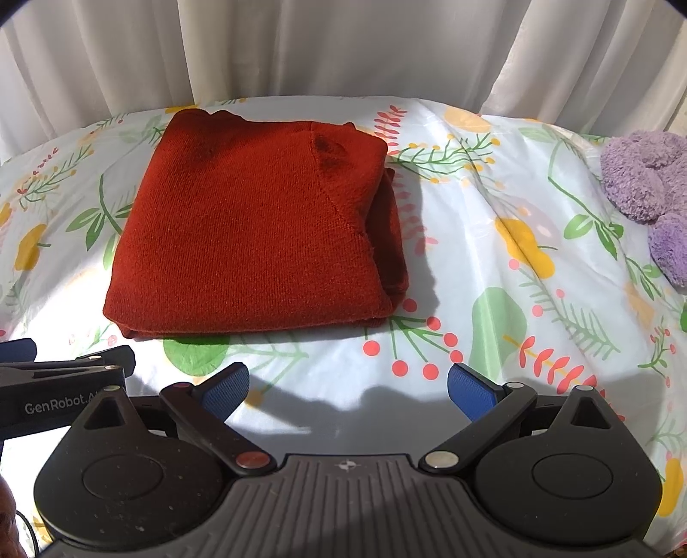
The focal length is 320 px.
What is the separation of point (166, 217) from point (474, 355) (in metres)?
0.250

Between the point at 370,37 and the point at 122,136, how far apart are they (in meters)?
0.381

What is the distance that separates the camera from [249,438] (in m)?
0.186

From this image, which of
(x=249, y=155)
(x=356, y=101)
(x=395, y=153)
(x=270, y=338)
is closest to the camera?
(x=270, y=338)

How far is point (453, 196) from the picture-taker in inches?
11.66

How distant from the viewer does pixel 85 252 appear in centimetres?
24.8

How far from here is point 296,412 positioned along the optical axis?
0.643ft

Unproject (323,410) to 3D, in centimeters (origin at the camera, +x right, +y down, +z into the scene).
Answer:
(-1.7, 7.6, 19.8)

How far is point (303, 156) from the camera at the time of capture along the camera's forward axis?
0.805 feet

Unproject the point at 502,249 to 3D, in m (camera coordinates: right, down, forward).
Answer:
(0.131, -0.038, 0.253)

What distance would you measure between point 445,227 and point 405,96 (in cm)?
29.9

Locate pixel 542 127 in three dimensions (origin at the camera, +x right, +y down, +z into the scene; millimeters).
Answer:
(273, -235, 350)

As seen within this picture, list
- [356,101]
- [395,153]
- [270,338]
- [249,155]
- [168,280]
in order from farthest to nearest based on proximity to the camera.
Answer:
1. [356,101]
2. [395,153]
3. [249,155]
4. [270,338]
5. [168,280]

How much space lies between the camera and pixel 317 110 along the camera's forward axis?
36.1 centimetres

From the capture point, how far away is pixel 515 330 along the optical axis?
22.4cm

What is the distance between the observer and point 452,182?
0.305 m

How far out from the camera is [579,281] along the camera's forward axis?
0.821 ft

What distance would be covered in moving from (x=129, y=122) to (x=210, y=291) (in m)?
0.397

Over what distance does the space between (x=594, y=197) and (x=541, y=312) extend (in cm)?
21.1

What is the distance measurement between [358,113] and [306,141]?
15.0 cm

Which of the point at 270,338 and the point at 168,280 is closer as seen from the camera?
the point at 168,280

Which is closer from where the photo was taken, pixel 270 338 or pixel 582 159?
pixel 270 338
